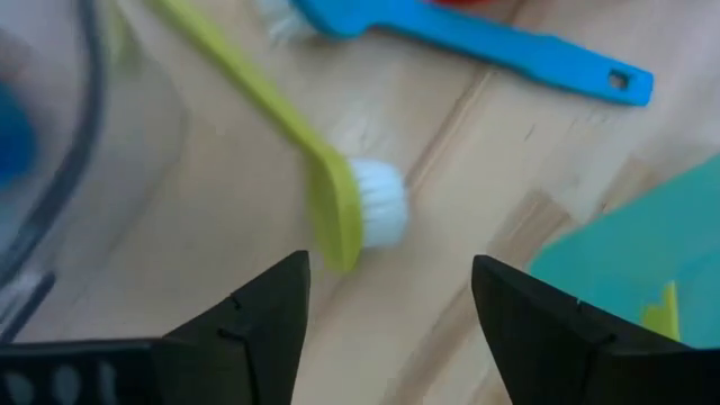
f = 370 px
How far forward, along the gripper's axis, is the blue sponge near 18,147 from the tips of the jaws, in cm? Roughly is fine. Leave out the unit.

3

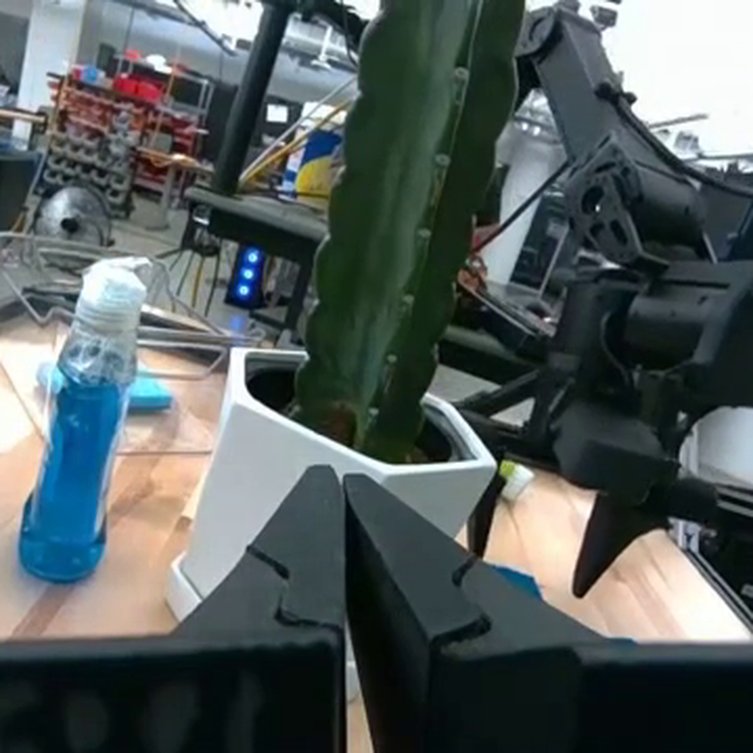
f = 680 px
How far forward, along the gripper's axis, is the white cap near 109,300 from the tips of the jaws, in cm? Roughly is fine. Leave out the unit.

22

